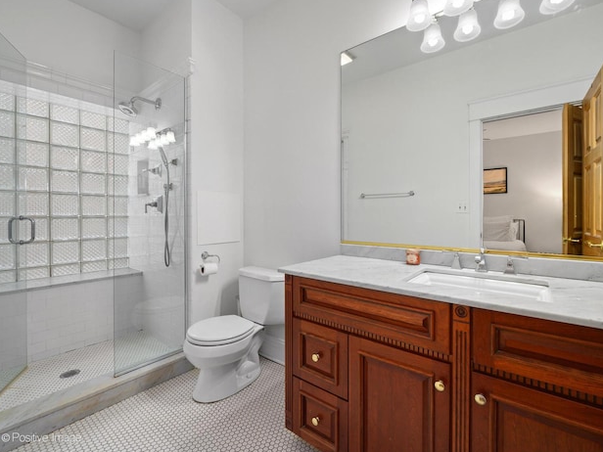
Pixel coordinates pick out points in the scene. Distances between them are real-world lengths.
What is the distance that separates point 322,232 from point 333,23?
1.41 m

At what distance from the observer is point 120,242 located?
2.53 m

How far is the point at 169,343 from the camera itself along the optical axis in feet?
7.44

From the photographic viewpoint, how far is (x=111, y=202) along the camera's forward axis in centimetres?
266

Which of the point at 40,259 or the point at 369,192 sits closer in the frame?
the point at 369,192

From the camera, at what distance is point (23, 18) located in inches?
87.0

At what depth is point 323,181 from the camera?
208 centimetres

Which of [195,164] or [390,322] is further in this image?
[195,164]

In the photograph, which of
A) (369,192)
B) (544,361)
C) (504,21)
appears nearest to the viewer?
(544,361)

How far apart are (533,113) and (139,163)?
243 centimetres

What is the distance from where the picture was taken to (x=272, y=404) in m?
1.85

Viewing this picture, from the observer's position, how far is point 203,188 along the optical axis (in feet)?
7.58

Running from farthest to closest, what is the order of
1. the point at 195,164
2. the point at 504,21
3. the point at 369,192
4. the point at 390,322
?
the point at 195,164, the point at 369,192, the point at 504,21, the point at 390,322

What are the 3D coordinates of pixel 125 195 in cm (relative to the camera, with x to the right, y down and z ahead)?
(-146, -26, 249)

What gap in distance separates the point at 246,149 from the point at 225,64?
698mm

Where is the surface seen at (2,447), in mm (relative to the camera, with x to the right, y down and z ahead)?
(-1435, 1063, 1454)

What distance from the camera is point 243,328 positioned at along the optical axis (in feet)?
6.45

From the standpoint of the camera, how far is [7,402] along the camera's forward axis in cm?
172

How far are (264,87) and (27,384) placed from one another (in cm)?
262

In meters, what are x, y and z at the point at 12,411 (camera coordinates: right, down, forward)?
(-1.51, 0.97, 1.58)

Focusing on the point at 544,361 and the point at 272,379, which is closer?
the point at 544,361

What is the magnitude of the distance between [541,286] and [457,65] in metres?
1.13

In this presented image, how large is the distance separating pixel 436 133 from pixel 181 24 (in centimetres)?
209
